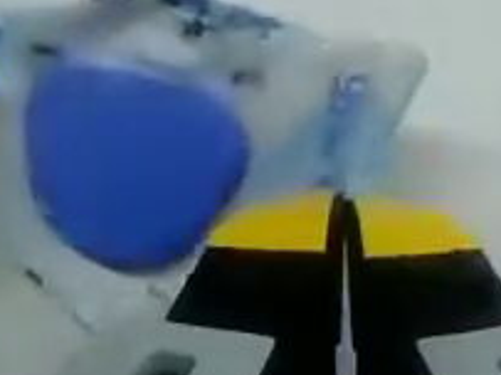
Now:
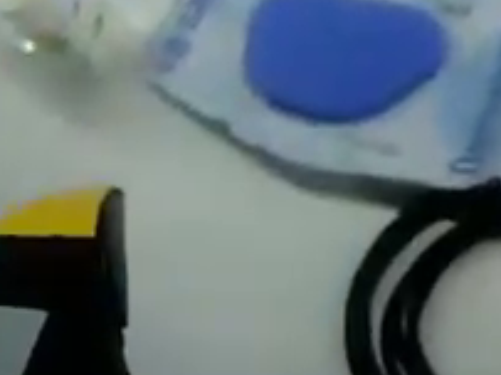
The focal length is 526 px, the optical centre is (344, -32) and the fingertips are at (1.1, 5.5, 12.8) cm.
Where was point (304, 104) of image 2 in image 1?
[101, 248]
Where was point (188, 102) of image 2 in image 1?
[7, 245]
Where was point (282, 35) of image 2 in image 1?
[60, 141]
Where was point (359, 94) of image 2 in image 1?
[159, 229]
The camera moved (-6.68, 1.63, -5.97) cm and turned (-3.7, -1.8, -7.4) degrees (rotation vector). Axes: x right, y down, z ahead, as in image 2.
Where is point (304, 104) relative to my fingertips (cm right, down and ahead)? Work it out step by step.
In image 1: (101, 248)
Lens distortion: too large to triangulate
Depth ≈ 23.4 cm
Right of the camera ≈ -1.8 cm
Down from the camera ≈ 6.3 cm
Offset = (right, down, depth) − fingertips = (-1.8, 6.3, 23.4) − (1.1, 5.5, 12.8) = (-2.9, 0.8, 10.6) cm
If I closed now, would that point be between the fingertips? no
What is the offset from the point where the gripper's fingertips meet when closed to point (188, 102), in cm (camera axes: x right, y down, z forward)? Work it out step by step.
In image 1: (7, 245)
Lens distortion: too large to triangulate
Depth ≈ 25.7 cm
Right of the camera ≈ -8.0 cm
Down from the camera ≈ 7.0 cm
Offset = (right, down, depth) − fingertips = (-8.0, 7.0, 25.7) − (1.1, 5.5, 12.8) = (-9.1, 1.5, 12.9) cm
If I closed now, would that point be between the fingertips? no
